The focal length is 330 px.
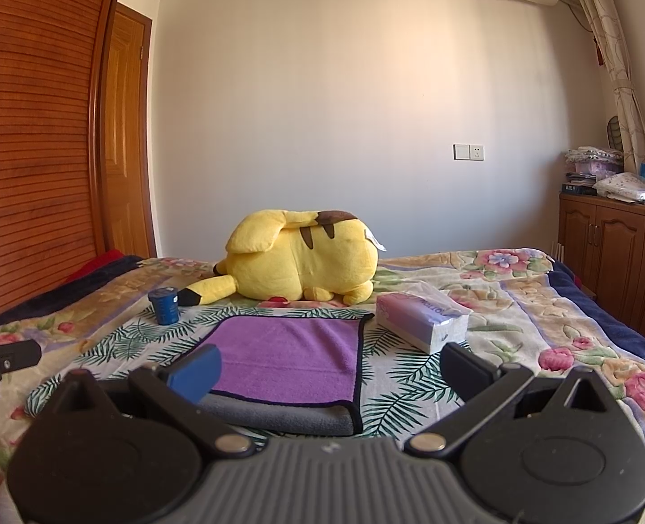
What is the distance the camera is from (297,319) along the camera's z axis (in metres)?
0.64

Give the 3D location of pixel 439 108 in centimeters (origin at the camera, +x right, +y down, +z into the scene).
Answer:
(61.7, -82.2, 155.7)

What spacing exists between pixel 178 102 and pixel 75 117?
1.12 metres

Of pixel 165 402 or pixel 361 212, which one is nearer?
pixel 165 402

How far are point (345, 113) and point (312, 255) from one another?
1.17 m

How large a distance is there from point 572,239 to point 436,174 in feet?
2.79

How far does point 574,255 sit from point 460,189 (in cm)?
73.9

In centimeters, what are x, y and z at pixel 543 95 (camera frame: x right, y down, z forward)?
(125.1, -96.1, 140.3)

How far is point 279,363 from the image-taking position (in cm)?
48.2

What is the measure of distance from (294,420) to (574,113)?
2.11 m

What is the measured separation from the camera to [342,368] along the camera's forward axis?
46.2 centimetres

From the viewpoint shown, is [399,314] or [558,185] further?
[558,185]

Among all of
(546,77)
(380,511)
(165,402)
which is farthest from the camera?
(546,77)

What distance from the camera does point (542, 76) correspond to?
1373 mm

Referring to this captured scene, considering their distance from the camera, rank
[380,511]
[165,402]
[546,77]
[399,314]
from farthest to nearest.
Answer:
[546,77]
[399,314]
[165,402]
[380,511]

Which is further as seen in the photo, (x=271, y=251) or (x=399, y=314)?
(x=271, y=251)

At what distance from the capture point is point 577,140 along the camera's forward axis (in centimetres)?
141.5

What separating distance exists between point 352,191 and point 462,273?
95.8cm

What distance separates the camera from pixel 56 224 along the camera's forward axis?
0.76 m

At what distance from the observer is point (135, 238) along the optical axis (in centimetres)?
180.6

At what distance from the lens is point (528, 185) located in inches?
61.35

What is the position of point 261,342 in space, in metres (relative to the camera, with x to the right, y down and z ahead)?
(-0.105, 0.137, 0.552)

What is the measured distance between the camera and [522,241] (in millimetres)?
1638
